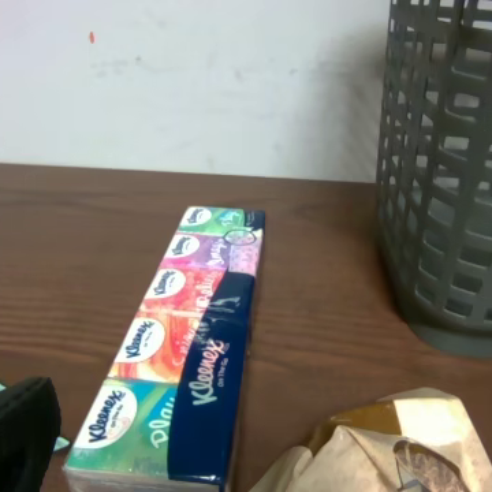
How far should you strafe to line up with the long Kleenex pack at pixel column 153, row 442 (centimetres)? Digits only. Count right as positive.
-5.4
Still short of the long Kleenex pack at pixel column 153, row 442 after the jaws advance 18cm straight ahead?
Nope
